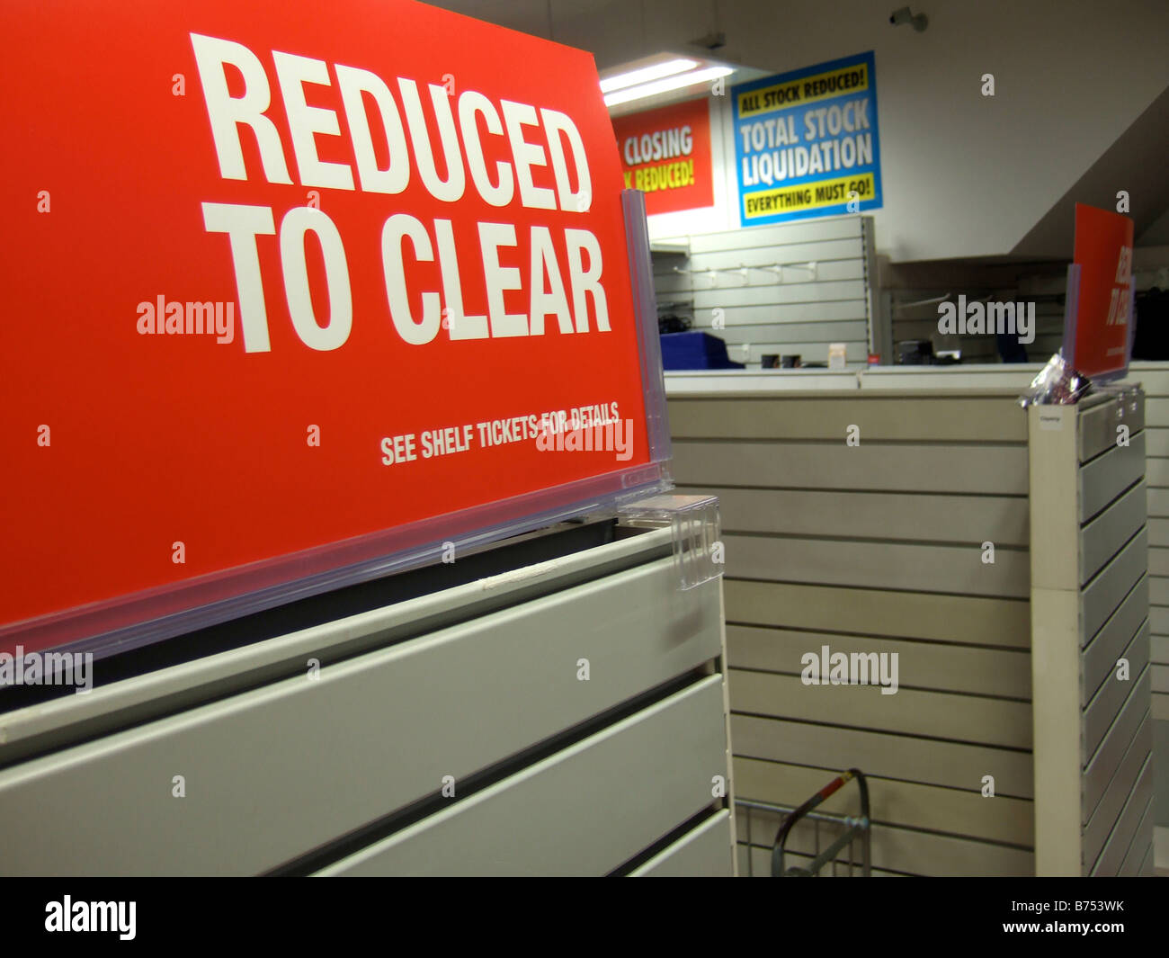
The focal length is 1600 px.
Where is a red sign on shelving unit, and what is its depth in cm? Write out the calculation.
Position in the image: (1100, 294)
Endpoints: (1098, 376), (1102, 210)
Size in the image = sqrt((1102 - 1098)^2 + (376 - 210)^2) = 166 px
True size: about 41.2 cm
Depth = focal length * true size / size in the image = 1600 * 41.2 / 166 = 397.1 cm
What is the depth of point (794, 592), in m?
3.984
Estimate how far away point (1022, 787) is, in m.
3.754
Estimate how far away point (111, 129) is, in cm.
213.3
